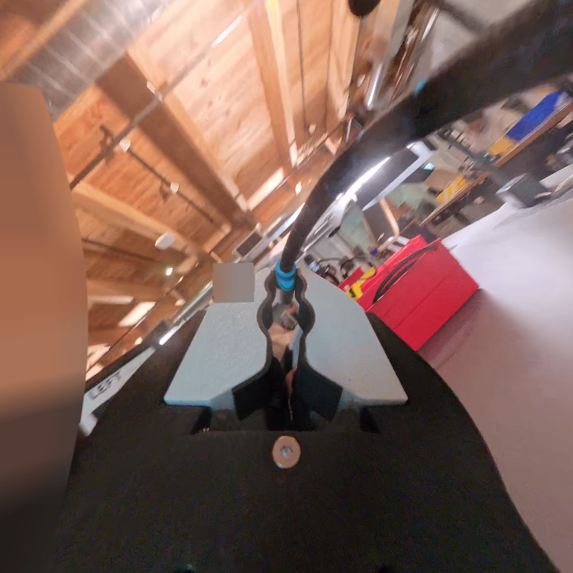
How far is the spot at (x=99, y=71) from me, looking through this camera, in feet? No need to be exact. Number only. 4
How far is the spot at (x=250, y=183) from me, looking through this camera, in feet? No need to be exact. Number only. 15
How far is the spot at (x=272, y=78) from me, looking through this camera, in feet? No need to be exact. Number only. 10
